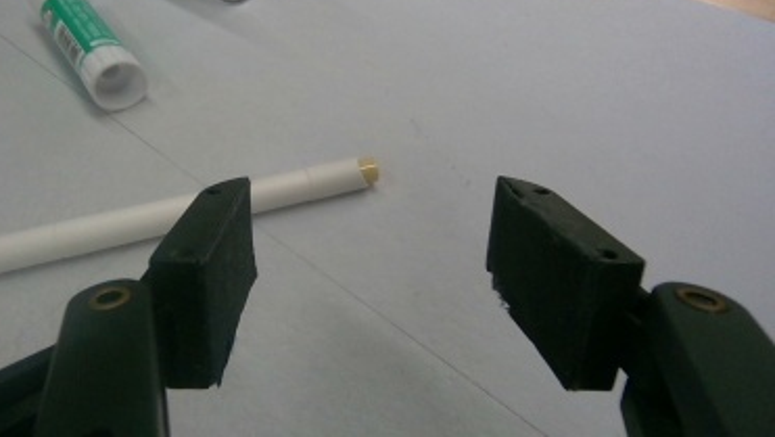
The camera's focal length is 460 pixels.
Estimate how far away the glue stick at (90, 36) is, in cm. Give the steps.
Real size ≈ 2.2 cm
Edges: (65, 53), (107, 26)
Size in the image = √((107 − 65)² + (53 − 26)²) = 50 px
Distance from the camera = focal length × real size / size in the image = 460 × 2.2 / 50 = 20.2 cm
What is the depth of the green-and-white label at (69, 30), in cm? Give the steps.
Real size ≈ 2.2 cm
Edges: (55, 41), (94, 13)
Size in the image = √((94 − 55)² + (41 − 13)²) = 48 px
Distance from the camera = focal length × real size / size in the image = 460 × 2.2 / 48 = 21.1 cm
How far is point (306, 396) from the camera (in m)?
0.135
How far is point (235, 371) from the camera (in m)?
0.139
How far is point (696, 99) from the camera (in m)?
0.228
